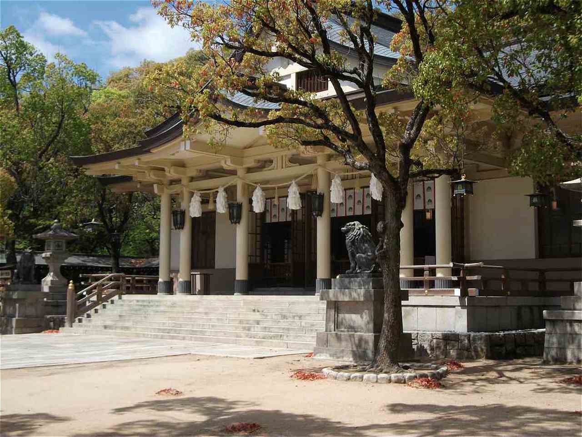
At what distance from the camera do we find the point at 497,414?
6949 millimetres

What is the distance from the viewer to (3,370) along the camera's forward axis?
10.6 m

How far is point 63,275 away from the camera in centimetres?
3191

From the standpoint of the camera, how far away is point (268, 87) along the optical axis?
11.6 metres

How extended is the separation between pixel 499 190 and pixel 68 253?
21.9 m

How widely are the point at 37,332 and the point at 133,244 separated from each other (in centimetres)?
2054

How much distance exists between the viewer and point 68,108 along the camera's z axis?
29.9m

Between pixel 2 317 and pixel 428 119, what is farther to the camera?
pixel 2 317

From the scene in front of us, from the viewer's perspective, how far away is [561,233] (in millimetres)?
17078

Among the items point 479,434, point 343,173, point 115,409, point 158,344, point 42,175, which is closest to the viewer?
point 479,434

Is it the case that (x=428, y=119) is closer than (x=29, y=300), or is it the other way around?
(x=428, y=119)

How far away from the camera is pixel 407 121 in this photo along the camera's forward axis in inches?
556

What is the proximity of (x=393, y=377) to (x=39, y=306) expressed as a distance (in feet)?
49.0

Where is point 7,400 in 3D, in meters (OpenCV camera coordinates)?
(-3.50, 2.24, 7.88)

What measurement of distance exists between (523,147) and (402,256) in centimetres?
664

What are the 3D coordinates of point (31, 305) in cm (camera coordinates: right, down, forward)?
(-834, 278, 2053)

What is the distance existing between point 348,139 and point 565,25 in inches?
143

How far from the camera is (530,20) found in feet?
29.6

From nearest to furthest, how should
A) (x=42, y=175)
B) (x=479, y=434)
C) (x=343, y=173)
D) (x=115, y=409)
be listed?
(x=479, y=434)
(x=115, y=409)
(x=343, y=173)
(x=42, y=175)

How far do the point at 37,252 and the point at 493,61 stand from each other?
2725 cm

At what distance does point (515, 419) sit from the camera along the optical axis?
22.0 ft

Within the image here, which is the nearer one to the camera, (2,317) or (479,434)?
(479,434)

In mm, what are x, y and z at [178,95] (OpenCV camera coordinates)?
(-2082, -2267, 11836)
